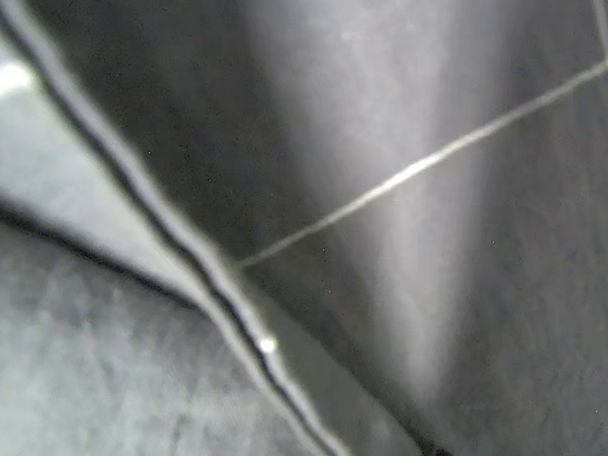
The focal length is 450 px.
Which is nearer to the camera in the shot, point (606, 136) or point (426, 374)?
point (606, 136)

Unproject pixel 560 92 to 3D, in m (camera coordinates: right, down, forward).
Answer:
(0.041, -0.021, 0.065)

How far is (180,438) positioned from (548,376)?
0.239 feet

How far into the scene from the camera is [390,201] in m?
0.077

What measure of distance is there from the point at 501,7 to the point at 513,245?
3.9cm

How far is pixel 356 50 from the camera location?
2.57 inches

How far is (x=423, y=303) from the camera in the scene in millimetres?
84

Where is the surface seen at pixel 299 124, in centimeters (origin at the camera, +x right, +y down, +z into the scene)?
(0.0, -1.5, 7.3)

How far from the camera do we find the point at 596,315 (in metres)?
0.082

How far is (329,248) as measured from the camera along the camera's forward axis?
8.2cm

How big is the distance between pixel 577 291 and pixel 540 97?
0.039 metres

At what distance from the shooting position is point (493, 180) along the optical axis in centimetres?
7.3

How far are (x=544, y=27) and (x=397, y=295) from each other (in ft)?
0.163

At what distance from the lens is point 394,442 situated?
0.090 meters

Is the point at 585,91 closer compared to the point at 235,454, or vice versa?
the point at 585,91

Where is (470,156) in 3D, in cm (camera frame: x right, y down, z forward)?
(2.8, -1.1, 7.1)

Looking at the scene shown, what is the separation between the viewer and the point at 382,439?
8.9 centimetres

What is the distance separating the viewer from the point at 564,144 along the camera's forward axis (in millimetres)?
69

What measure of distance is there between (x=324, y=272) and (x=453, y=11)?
0.047m

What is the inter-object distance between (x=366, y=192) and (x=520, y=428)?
0.062 meters
